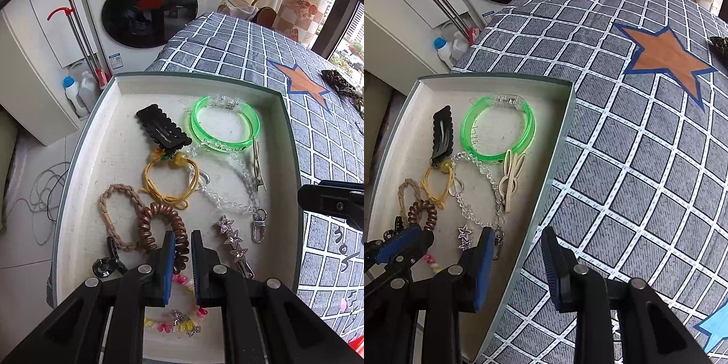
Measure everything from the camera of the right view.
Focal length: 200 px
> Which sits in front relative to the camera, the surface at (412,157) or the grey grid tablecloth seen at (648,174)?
It's the grey grid tablecloth seen at (648,174).
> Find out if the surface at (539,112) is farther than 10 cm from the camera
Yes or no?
Yes
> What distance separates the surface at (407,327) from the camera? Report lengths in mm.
I'd say 42 mm.
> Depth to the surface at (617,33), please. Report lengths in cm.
Approximately 19.4 cm.
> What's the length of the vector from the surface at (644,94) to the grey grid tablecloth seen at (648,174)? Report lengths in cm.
I'd say 8.8 cm.
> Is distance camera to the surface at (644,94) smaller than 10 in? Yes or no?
Yes
